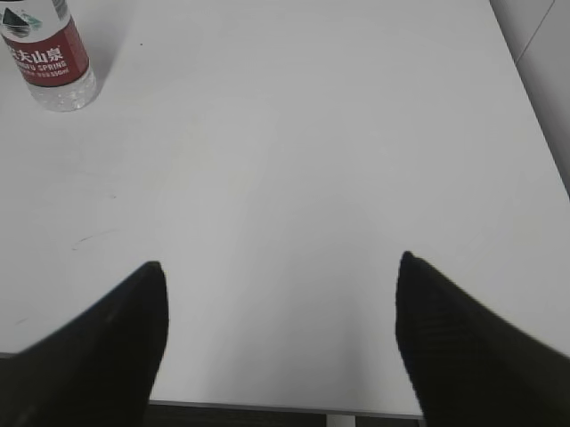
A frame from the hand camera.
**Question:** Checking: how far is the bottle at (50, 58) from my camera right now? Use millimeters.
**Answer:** ~364 millimeters

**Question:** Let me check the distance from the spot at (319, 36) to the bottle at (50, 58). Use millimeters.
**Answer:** ~297 millimeters

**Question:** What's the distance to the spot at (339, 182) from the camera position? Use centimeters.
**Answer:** ~40.3 centimeters

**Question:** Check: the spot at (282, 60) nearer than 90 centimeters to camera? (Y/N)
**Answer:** Y

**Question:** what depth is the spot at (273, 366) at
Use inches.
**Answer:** ~12.1 inches

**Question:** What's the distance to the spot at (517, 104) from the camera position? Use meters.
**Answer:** ~0.484 meters

